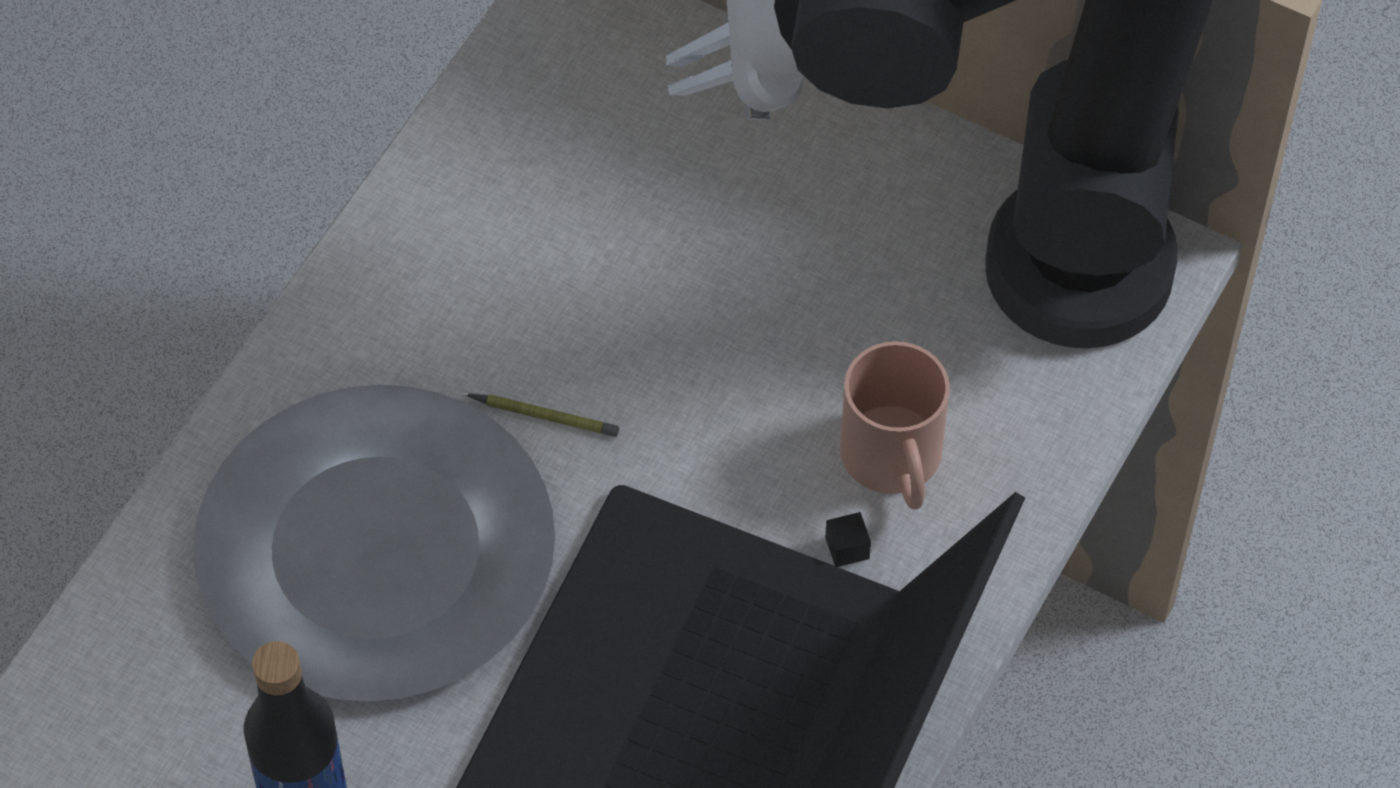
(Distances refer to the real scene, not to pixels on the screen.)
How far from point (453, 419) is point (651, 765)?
0.314 meters

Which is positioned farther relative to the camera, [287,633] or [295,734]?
[287,633]

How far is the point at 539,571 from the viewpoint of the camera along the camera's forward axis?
103.13 inches

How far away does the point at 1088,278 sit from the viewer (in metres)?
2.704

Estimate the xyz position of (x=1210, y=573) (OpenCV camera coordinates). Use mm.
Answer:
(463, 163, 3331)

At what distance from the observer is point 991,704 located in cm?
326.2

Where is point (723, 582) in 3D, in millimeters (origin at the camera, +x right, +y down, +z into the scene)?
(17, 134, 2617)

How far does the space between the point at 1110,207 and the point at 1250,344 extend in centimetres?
90.1

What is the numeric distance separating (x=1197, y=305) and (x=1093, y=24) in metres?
0.352

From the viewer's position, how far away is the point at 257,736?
239.6 centimetres

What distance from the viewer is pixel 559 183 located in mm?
2810

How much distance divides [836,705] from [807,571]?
0.108 m

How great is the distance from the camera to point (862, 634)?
8.521 ft

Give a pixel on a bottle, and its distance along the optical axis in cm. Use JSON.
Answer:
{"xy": [290, 726], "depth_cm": 238.0}

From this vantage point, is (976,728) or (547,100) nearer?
(547,100)

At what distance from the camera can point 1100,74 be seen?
250.0 centimetres

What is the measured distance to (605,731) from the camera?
2.557m

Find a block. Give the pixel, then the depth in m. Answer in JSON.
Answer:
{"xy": [848, 539], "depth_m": 2.621}

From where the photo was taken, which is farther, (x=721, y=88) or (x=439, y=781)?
(x=721, y=88)
